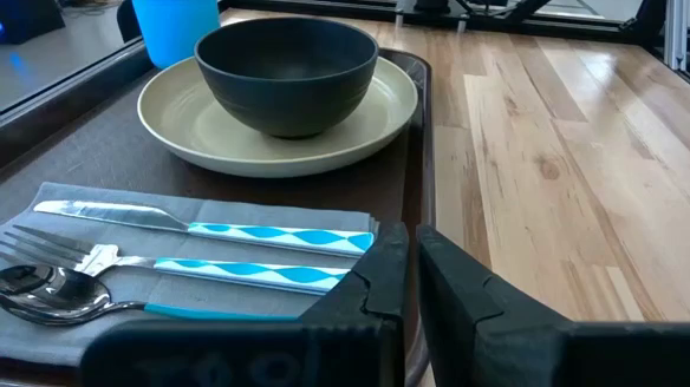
### Tell me how far into the scene the grey napkin seen at (32, 343) sits, measured from the camera.
Around 18.2 centimetres.

### up or down, tool frame, gripper line to the fork seen at (77, 255), how far
Nudge it 6.5 centimetres down.

### Please report the distance between the fingertips and the bowl seen at (287, 67).
It's 33.4 centimetres.

